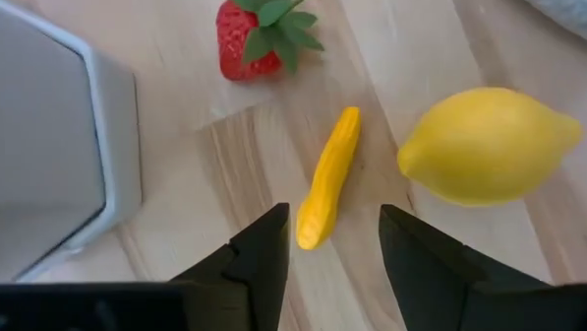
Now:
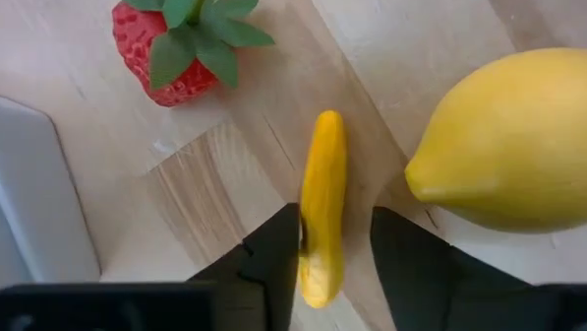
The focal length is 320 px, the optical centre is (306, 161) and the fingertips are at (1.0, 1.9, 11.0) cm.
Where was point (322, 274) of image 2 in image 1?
[318, 220]
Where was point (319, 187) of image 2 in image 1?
[333, 158]
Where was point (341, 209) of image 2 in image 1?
[344, 179]
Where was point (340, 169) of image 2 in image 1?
[351, 149]
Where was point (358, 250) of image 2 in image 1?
[347, 211]
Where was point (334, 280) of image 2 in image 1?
[326, 228]
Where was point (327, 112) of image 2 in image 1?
[352, 107]
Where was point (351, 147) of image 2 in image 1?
[361, 135]
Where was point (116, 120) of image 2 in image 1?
[185, 84]
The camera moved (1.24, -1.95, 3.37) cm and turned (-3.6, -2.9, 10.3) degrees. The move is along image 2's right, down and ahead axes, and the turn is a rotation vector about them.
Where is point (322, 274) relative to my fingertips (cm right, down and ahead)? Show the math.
Match in image 1: (318, 220)
Lens distortion: small
Corrected for the turn = (318, 220) rotated by (3.6, 2.9, -10.3) degrees = (343, 195)
Disparity in y = 195 - 274 = -79 px
Pixels from centre = 195 - 161 = 34 px
Depth = (focal length × move down - pixels from centre × move ahead) / disparity = (320 × (-1.95) - 34 × 3.37) / (-79) = (-624 - 114.58) / (-79) = -738.58 / (-79) = 9.3 cm
Right of the camera = (x - centre x) × depth / focal length = (322 - 306) × 9.3 / 320 = 0.5 cm
Down from the camera = (y - centre y) × depth / focal length = (274 - 161) × 9.3 / 320 = 3.3 cm
Offset = (right, down, depth) - fingertips = (0.5, 3.3, 9.3) - (1.0, 1.9, 11.0) = (-0.5, 1.4, -1.7) cm
Between the fingers? yes
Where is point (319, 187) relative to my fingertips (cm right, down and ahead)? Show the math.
Match in image 1: (333, 158)
Lens distortion: small
Corrected for the turn = (333, 158) rotated by (3.6, 2.9, -10.3) degrees = (347, 132)
Disparity in y = 132 - 187 = -55 px
Pixels from centre = 132 - 161 = -29 px
Depth = (focal length × move down - pixels from centre × move ahead) / disparity = (320 × (-1.95) - (-29) × 3.37) / (-55) = (-624 - (-97.73)) / (-55) = -526.27 / (-55) = 9.6 cm
Right of the camera = (x - centre x) × depth / focal length = (319 - 306) × 9.6 / 320 = 0.4 cm
Down from the camera = (y - centre y) × depth / focal length = (187 - 161) × 9.6 / 320 = 0.8 cm
Offset = (right, down, depth) - fingertips = (0.4, 0.8, 9.6) - (1.0, 1.9, 11.0) = (-0.6, -1.1, -1.4) cm
Between the fingers? maybe
